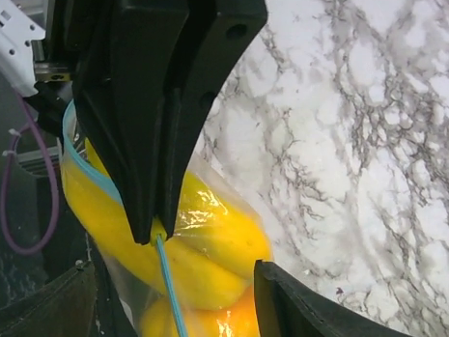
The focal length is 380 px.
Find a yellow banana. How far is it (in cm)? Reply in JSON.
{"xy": [217, 229], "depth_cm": 21.1}
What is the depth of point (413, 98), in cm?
55.0
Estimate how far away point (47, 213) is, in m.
0.52
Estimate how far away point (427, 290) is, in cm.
46.8
